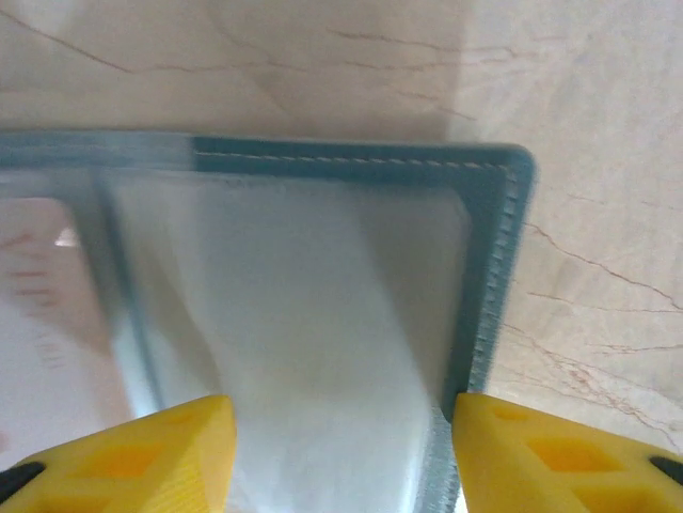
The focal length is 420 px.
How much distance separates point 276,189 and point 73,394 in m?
0.075

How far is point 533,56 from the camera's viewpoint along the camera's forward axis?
7.3 centimetres

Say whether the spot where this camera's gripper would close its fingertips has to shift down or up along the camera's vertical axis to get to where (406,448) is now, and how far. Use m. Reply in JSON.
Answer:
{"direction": "down", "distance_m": 0.018}

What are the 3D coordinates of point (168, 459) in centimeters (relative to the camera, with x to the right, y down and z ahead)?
(-2.6, 3.1, 6.4)

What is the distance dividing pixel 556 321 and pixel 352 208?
0.195 ft

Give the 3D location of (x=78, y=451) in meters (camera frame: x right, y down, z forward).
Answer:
(-0.042, 0.031, 0.067)

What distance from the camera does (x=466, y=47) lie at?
0.234ft

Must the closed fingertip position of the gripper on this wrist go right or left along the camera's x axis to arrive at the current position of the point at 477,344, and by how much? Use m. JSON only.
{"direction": "right", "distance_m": 0.032}

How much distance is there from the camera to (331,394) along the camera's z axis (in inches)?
4.21

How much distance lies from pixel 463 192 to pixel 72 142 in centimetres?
7.4

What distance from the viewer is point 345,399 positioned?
10.8 cm

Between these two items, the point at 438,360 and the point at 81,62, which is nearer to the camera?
the point at 81,62

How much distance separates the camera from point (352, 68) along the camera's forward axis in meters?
0.072

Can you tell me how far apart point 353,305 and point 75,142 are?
63mm

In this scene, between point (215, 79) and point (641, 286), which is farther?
point (641, 286)

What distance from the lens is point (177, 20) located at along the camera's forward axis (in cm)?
6.7

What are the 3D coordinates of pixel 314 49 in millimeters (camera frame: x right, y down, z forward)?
(-4, -35, 71)

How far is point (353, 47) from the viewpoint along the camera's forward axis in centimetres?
7.1

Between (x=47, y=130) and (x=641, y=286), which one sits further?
(x=641, y=286)

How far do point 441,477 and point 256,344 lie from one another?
0.069 metres

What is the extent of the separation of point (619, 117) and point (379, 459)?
0.102 metres

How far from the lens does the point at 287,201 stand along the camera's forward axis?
8.2 centimetres

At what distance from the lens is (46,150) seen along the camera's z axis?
0.247 feet

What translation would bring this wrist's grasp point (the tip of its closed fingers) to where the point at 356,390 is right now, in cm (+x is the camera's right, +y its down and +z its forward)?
(0.4, -0.1, 1.3)

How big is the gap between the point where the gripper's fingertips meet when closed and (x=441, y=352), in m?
0.028
